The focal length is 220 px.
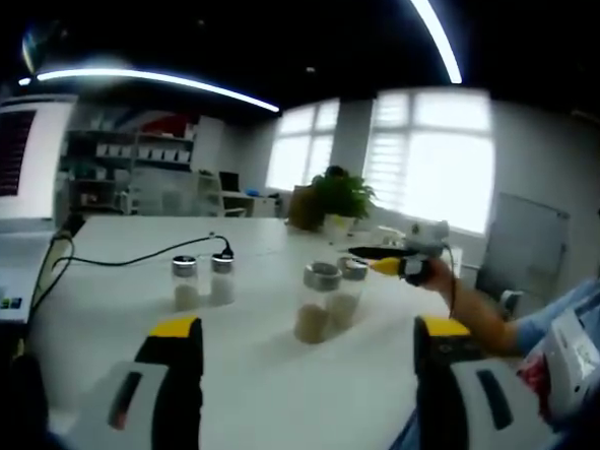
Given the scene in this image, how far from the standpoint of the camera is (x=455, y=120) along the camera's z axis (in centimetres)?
179.3

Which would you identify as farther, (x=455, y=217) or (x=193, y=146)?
(x=193, y=146)

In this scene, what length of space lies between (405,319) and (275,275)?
1.118ft

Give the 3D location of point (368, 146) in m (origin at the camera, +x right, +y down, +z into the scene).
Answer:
(0.951, -1.107, 2.741)

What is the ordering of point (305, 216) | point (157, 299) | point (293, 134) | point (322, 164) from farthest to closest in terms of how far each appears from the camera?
point (293, 134) > point (322, 164) > point (305, 216) > point (157, 299)

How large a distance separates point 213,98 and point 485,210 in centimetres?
567.5

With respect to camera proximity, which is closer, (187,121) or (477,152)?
(477,152)

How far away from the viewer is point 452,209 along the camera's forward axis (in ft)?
6.311

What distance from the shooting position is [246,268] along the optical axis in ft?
1.819

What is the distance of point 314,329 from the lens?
0.295m

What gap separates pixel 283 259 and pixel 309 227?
566 millimetres

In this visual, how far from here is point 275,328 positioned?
0.324 meters

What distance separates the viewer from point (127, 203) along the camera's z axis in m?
1.857

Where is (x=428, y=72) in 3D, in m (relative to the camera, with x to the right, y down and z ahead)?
(1.699, -2.064, 1.893)

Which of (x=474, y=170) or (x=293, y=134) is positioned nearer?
(x=474, y=170)

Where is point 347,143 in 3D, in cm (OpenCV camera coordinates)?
(71.4, -123.3, 299.1)

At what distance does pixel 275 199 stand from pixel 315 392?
3400 mm

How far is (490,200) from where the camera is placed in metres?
1.571

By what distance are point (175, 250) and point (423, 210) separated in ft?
8.059

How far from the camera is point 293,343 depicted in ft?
0.955

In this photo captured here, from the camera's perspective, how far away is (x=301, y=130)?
12.452 ft

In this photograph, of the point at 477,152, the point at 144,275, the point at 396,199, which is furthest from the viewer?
the point at 396,199

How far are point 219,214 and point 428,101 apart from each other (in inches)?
113.63
